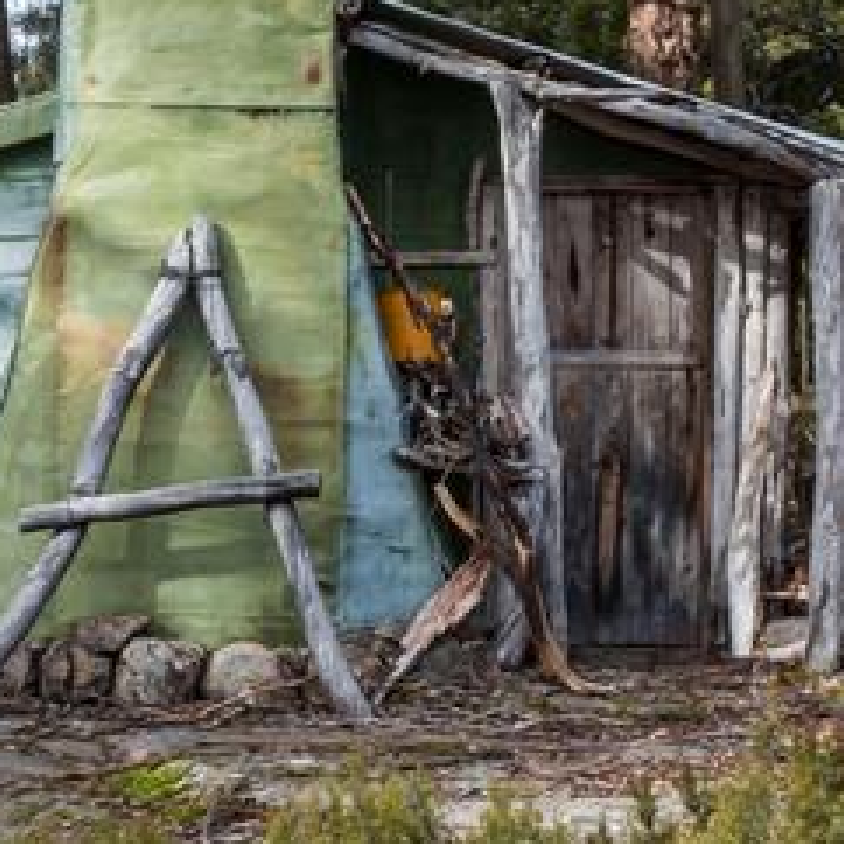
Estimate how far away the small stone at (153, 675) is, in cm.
806.2
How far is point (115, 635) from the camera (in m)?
8.188
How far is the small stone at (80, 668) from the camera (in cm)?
808.6
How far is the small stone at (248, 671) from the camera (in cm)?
807.0
